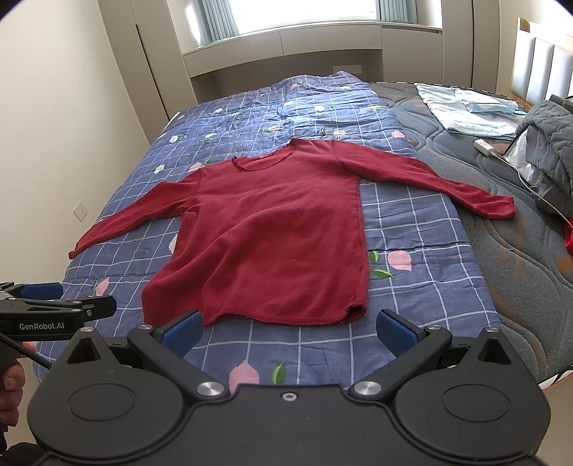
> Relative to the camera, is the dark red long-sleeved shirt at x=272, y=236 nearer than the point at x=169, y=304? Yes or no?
No
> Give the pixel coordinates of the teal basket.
Not in view
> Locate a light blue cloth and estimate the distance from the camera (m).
x=466, y=114, 0.81 m
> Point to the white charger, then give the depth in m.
x=484, y=147, 0.63 m
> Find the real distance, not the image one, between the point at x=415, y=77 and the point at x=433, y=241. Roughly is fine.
1.75 m
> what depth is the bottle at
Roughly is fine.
Can't see any bottle
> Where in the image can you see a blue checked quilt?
x=412, y=287
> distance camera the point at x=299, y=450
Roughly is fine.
0.04 m
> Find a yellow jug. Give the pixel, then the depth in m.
No yellow jug in view
